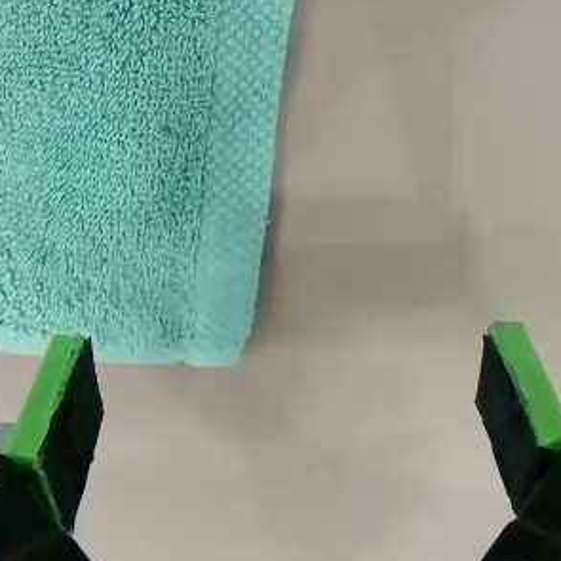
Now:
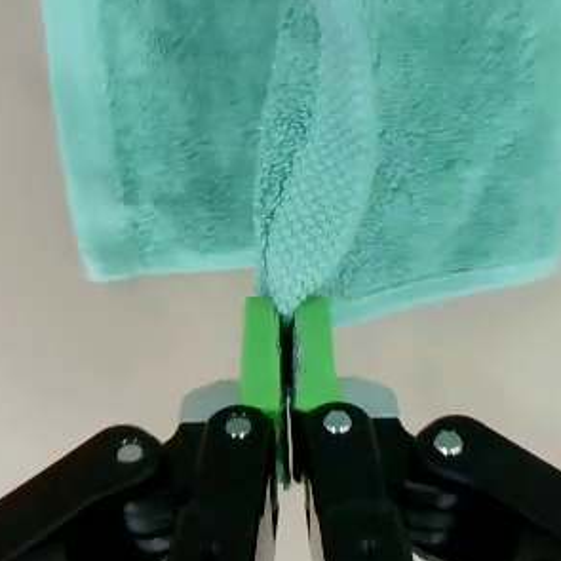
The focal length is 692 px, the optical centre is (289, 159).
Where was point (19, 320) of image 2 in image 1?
out of view
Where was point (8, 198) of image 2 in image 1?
out of view
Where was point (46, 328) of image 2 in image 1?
out of view
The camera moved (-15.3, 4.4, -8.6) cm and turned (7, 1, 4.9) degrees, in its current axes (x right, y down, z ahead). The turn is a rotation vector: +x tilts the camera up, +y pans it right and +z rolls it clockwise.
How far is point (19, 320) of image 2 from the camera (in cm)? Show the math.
Same point in image 1: out of view, so can't triangulate
Depth by eye ≈ 25.2 cm
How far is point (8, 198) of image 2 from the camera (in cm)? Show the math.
Same point in image 1: out of view, so can't triangulate
Depth by eye ≈ 24.1 cm
